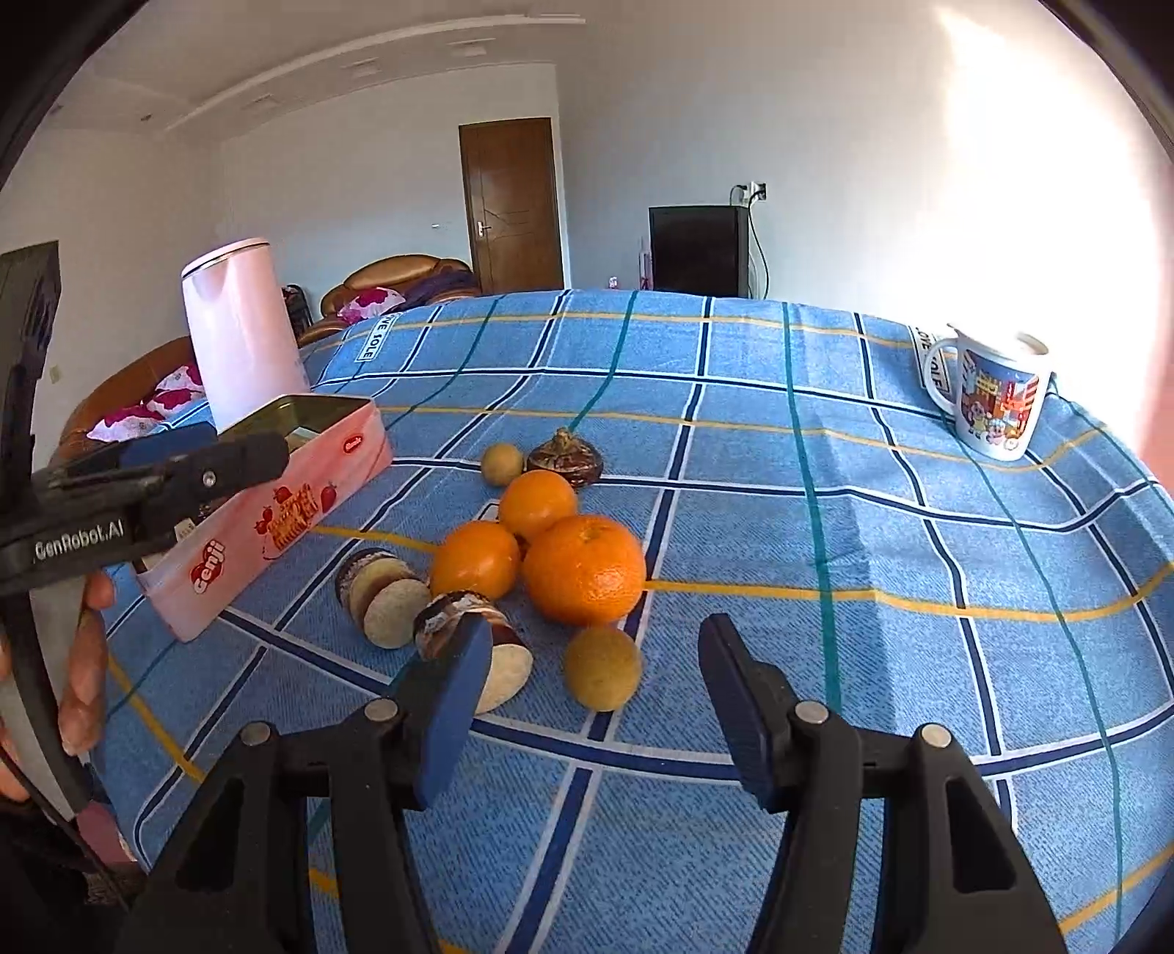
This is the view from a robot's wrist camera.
Tell me how wide the small brown fruit is. [cm]
Answer: 2.6
In this image, which is closer: the small brown fruit or the checked cloth?
Answer: small brown fruit
